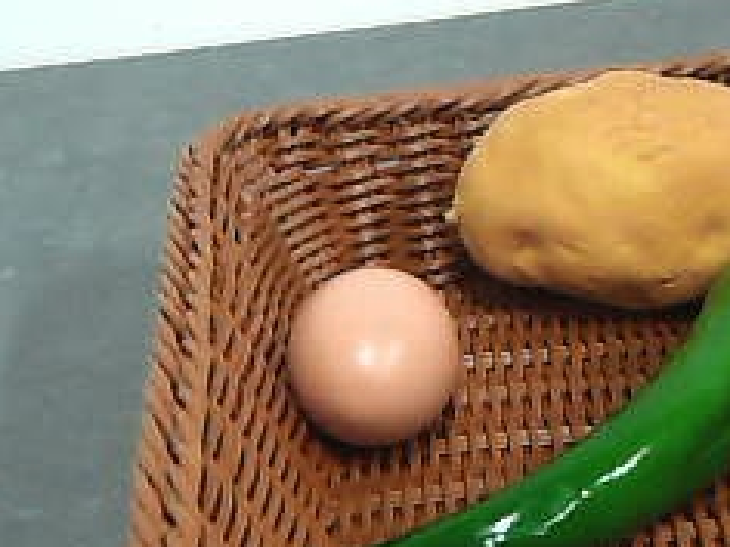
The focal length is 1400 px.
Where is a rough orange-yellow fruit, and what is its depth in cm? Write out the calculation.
Location: (617, 186)
Edges: (613, 305), (644, 72)
Apparent size = sqrt((644 - 613)^2 + (305 - 72)^2) = 235 px
Real size ≈ 6.4 cm
Depth = focal length * real size / apparent size = 1400 * 6.4 / 235 = 38.1 cm
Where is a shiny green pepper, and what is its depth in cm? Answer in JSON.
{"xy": [725, 387], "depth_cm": 32.6}
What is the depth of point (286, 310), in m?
0.40
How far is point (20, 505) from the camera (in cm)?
37.7
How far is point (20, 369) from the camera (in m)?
0.44
